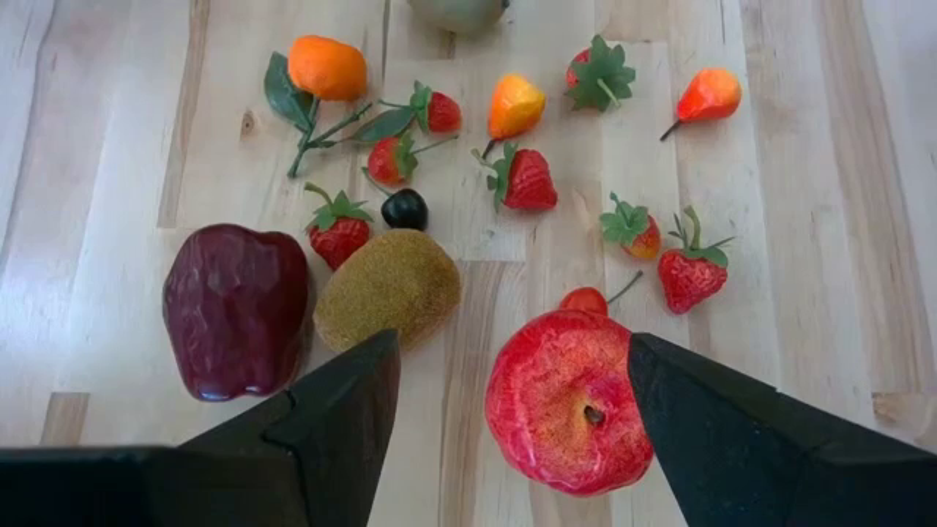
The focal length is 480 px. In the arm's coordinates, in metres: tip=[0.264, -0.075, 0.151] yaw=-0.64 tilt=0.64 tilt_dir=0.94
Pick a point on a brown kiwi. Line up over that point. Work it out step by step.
Brown kiwi: at (390, 287)
Going straight down, the gripper lands at: (499, 377)
Gap right in the picture ≈ -0.048 m
Gap up in the picture ≈ 0.039 m
Picture right, in the arm's axes = (cos(yaw), sin(yaw)) = (cos(-0.64), sin(-0.64)) = (0.802, -0.597)
Picture up, in the arm's axes = (-sin(yaw), cos(yaw)) = (0.597, 0.802)
Move = gap right × picture right + gap up × picture up = -0.048 × (0.802, -0.597) + 0.039 × (0.597, 0.802) = (-0.015, 0.060) m
Target = tip + move = (0.264, -0.075) + (-0.015, 0.060) = (0.249, -0.015) m
Length of the move = √((-0.015)² + 0.060²) = 0.062 m
Already lined up (within 0.02 m)? 0.062 ≥ 0.02, so no
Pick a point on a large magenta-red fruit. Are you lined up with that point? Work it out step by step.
Large magenta-red fruit: at (568, 403)
Going straight down, the gripper lands at: (499, 377)
Gap right in the picture ≈ 0.026 m
Gap up in the picture ≈ -0.010 m
Picture right, in the arm's axes = (cos(yaw), sin(yaw)) = (cos(-0.64), sin(-0.64)) = (0.802, -0.597)
Picture up, in the arm's axes = (-sin(yaw), cos(yaw)) = (0.597, 0.802)
Move = gap right × picture right + gap up × picture up = 0.026 × (0.802, -0.597) + (-0.010) × (0.597, 0.802) = (0.015, -0.024) m
Target = tip + move = (0.264, -0.075) + (0.015, -0.024) = (0.279, -0.099) m
Length of the move = √(0.015² + (-0.024)²) = 0.028 m
Lined up (within 0.02 m)? 0.028 ≥ 0.02, so no
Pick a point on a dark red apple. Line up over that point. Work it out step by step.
Dark red apple: at (234, 306)
Going straight down, the gripper lands at: (499, 377)
Gap right in the picture ≈ -0.116 m
Gap up in the picture ≈ 0.030 m
Picture right, in the arm's axes = (cos(yaw), sin(yaw)) = (cos(-0.64), sin(-0.64)) = (0.802, -0.597)
Picture up, in the arm's axes = (-sin(yaw), cos(yaw)) = (0.597, 0.802)
Move = gap right × picture right + gap up × picture up = -0.116 × (0.802, -0.597) + 0.030 × (0.597, 0.802) = (-0.075, 0.093) m
Target = tip + move = (0.264, -0.075) + (-0.075, 0.093) = (0.189, 0.018) m
Length of the move = √((-0.075)² + 0.093²) = 0.119 m
Already lined up (within 0.02 m)? 0.119 ≥ 0.02, so no
